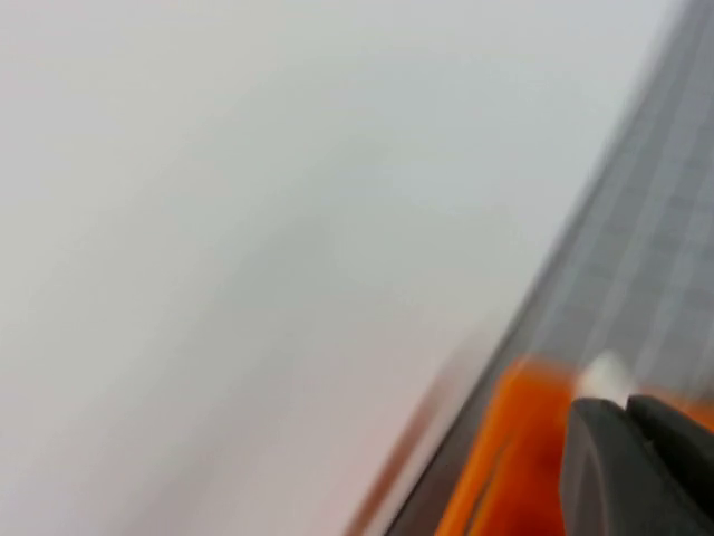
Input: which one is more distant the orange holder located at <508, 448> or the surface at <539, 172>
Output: the surface at <539, 172>
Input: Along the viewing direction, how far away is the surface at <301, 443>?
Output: 41.5 cm
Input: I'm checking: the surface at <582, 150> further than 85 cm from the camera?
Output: no
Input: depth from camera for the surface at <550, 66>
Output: 52.8 cm
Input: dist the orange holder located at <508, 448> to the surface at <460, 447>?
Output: 10.3 cm
